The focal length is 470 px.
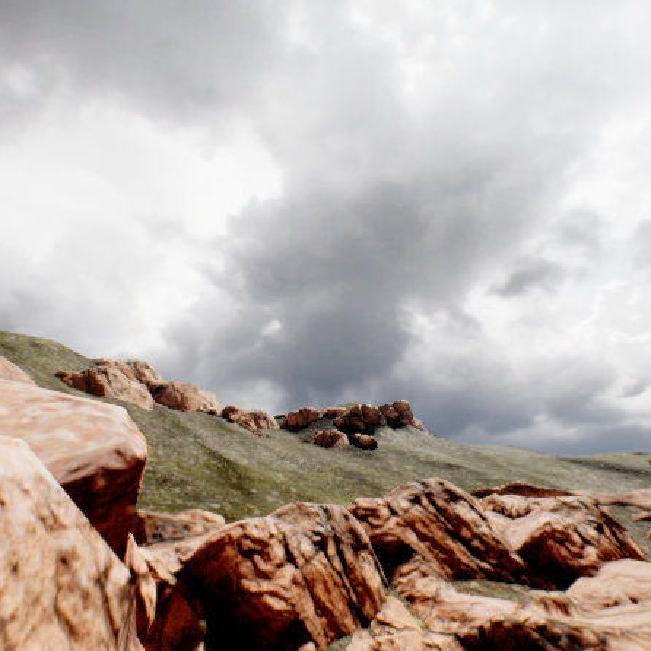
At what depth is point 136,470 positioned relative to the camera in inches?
548

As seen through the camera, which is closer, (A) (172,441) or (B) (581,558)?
(B) (581,558)

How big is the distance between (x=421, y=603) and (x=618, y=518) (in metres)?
42.4

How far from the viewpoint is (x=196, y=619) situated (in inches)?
1076

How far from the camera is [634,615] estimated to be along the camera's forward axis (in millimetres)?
31898

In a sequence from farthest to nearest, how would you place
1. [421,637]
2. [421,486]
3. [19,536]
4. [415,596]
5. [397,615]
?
1. [421,486]
2. [415,596]
3. [397,615]
4. [421,637]
5. [19,536]

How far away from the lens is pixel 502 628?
96.2 feet

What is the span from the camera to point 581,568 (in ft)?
139

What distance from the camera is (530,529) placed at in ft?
149

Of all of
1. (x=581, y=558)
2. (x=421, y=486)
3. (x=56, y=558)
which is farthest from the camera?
(x=421, y=486)

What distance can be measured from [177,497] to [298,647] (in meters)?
28.3

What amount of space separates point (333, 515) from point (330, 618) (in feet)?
27.2

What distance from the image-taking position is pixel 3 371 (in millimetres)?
19769

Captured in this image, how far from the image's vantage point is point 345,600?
106 feet

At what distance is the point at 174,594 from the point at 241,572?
4001 mm

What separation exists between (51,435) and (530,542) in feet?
144

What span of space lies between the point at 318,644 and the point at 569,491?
5412cm

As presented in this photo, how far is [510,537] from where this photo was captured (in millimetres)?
48461

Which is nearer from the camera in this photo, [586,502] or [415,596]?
[415,596]

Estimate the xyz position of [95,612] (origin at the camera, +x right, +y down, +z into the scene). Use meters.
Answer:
(-4.06, 5.07, 8.70)

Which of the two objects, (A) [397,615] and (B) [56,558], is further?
(A) [397,615]

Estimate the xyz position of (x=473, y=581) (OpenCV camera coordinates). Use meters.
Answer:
(12.58, 21.59, 40.78)

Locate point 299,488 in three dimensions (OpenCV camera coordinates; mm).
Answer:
(-3219, 20971, 61987)
